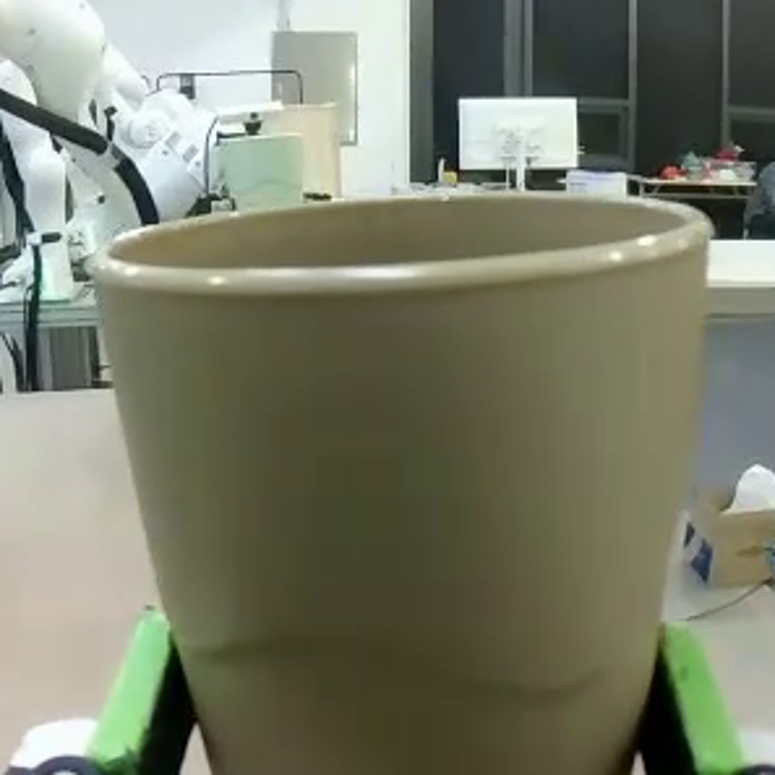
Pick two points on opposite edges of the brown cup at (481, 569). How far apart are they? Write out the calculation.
Real size: about 5.9 cm
Opposite edges: (151, 552), (667, 579)
Size in pixels = sqrt((667 - 151)^2 + (579 - 552)^2) = 517 px
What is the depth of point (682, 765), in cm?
10.3
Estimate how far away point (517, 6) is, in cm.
606.7
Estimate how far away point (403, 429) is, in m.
0.081
